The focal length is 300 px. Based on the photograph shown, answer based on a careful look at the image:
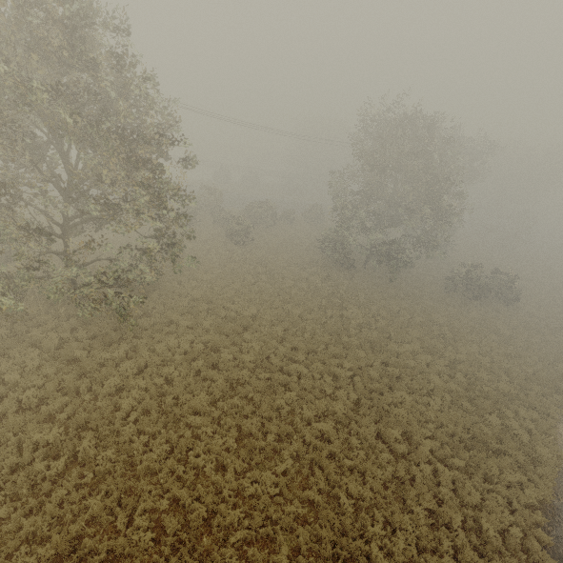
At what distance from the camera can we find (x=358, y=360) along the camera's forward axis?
17710 millimetres

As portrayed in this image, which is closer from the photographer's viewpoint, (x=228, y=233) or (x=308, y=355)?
(x=308, y=355)

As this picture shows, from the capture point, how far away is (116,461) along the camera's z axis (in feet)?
33.5

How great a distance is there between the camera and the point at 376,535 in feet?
31.6

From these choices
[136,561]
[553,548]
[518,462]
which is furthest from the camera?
[518,462]

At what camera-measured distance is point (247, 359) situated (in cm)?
1558

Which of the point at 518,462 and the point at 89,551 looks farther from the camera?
the point at 518,462

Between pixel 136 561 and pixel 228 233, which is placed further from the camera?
pixel 228 233

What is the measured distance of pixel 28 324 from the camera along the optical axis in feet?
48.5

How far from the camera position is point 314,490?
34.5ft

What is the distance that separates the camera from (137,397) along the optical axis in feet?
39.9

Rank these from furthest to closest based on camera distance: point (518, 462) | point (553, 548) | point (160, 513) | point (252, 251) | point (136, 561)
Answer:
point (252, 251), point (518, 462), point (553, 548), point (160, 513), point (136, 561)

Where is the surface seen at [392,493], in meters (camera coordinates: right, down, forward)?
(4.16, 7.95, 11.27)

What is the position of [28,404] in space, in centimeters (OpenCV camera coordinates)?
(-949, 461, 1124)

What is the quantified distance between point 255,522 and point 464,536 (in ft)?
22.7

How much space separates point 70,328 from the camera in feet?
49.6

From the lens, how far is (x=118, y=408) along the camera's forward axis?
39.7ft

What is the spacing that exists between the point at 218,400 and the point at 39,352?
837 cm

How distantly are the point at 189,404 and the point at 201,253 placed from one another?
16165 millimetres

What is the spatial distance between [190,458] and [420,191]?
83.6ft

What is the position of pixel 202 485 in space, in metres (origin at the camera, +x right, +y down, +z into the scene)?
(-2.69, 6.92, 10.18)

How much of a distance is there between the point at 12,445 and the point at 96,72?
543 inches
